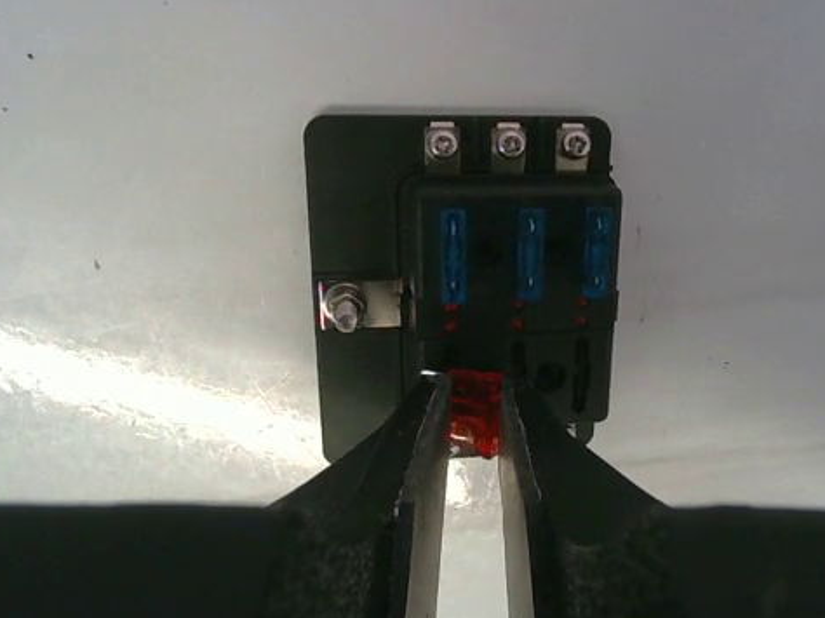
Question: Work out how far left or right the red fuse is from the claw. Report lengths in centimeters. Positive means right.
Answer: +0.3

